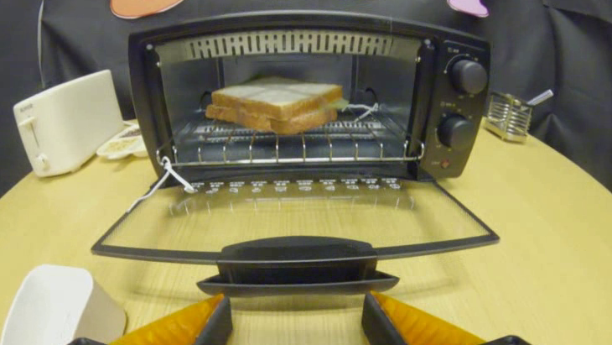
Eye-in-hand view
- Need to know if the black toaster oven located at x=451, y=105 is further from the camera than the point located at x=121, y=143. Return a boolean.
= false
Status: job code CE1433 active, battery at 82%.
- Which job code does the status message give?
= The job code is CE1433.
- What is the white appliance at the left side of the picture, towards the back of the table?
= It is a white pop-up toaster.
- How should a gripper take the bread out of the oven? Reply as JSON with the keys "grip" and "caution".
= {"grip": "hold it gently by the sides, keeping the layers together", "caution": "avoid squashing it or bumping the rack and the open door"}
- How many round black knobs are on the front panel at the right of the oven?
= Two knobs
- depth of the point at x=467, y=307
(Unit: centimetres)
= 13.5
- Could you work out the distance between the black toaster oven located at x=451, y=105 and the point located at x=121, y=143 (centimetres)?
= 47.2
